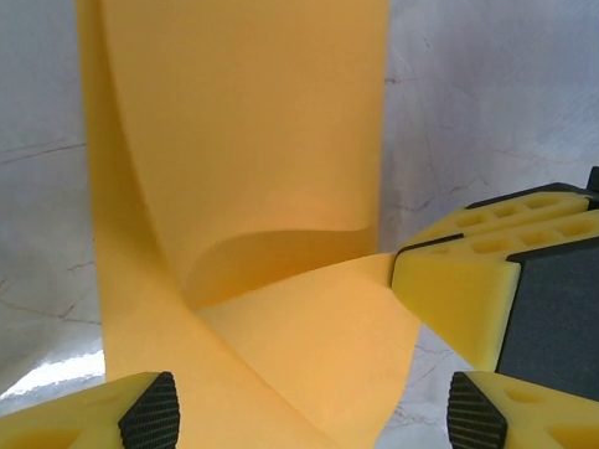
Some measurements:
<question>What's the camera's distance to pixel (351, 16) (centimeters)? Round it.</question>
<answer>14 centimeters</answer>
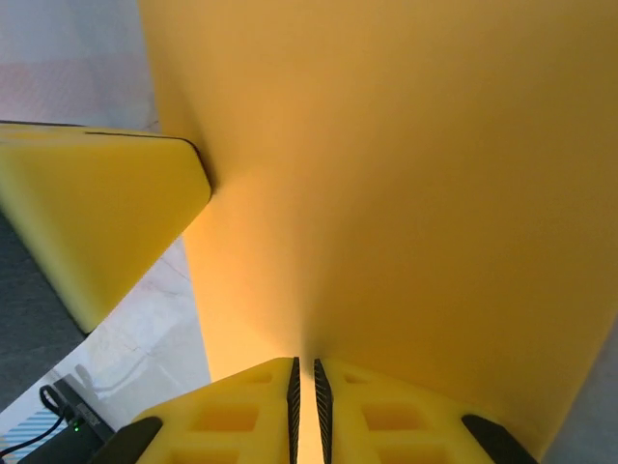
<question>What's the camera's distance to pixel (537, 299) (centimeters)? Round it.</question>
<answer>5 centimeters</answer>
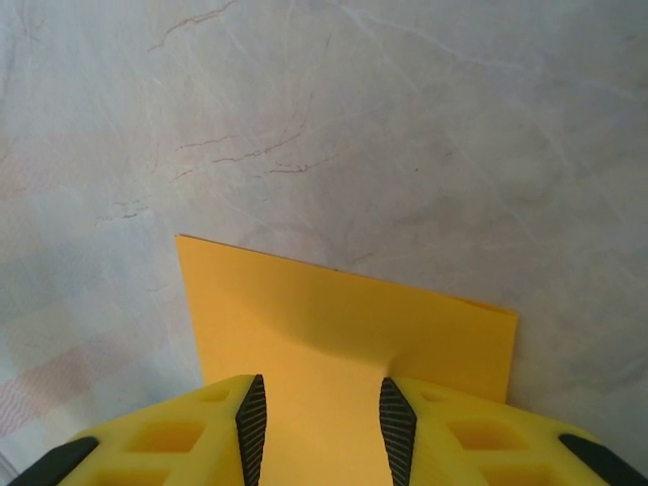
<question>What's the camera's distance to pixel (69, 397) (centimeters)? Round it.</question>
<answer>24 centimeters</answer>
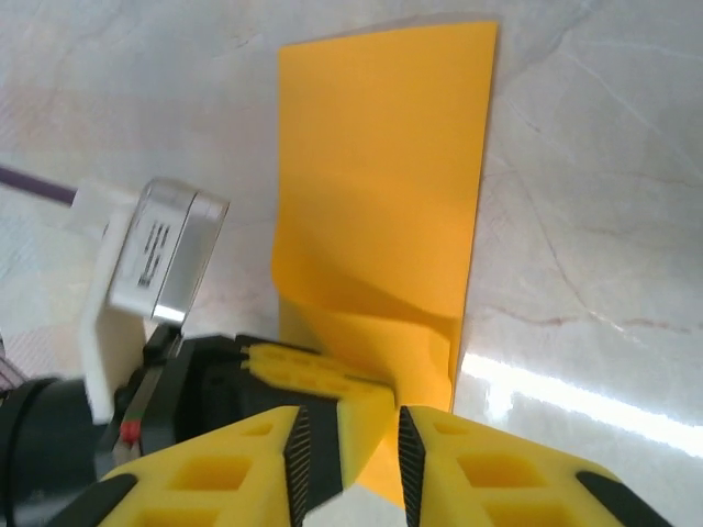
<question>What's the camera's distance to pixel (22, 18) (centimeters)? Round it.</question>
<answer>33 centimeters</answer>
